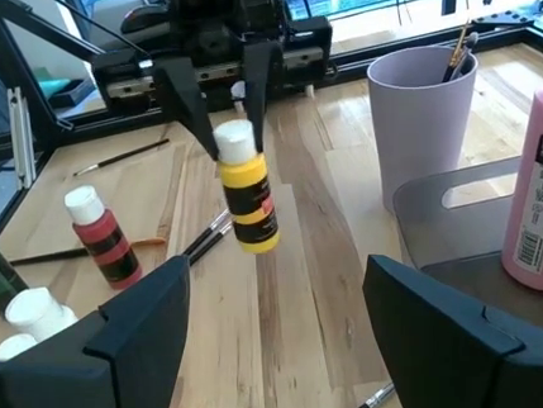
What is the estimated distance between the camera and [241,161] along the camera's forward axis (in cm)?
27.2

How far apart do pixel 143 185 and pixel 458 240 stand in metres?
0.350

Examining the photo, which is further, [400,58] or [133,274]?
[133,274]

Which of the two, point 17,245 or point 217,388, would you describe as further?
point 17,245

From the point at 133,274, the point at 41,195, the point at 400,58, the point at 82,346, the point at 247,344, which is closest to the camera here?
the point at 82,346

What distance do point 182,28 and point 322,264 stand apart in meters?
0.216

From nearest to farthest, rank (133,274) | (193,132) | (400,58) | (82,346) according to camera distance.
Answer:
(82,346) < (193,132) < (400,58) < (133,274)

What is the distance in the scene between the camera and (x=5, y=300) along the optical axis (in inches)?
13.54

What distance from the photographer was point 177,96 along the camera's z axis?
275mm

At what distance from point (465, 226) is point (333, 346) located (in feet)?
0.420

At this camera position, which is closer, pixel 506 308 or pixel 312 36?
pixel 506 308

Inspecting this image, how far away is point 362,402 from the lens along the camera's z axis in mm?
256

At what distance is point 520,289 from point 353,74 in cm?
40.0

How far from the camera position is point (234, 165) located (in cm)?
27.4

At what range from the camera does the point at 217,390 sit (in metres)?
0.277

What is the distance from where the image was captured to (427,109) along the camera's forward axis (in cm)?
29.0

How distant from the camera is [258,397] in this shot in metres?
0.269

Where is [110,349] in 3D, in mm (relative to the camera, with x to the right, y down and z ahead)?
(-23, 21, 58)

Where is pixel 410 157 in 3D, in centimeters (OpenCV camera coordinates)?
(10.7, -3.6, 32.4)

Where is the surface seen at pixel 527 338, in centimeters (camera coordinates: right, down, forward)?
(3.8, 2.0, 6.4)

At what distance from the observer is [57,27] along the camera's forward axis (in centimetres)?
52.9

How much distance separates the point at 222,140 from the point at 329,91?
368 millimetres

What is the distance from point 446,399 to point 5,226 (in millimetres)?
543
